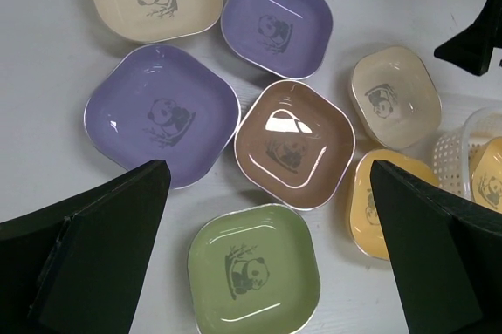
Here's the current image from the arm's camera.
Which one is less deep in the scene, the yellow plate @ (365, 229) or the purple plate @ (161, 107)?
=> The purple plate
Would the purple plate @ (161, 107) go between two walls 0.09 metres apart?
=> No
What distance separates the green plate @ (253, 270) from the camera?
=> 40.0 centimetres
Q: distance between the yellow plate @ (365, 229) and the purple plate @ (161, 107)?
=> 30.9 centimetres
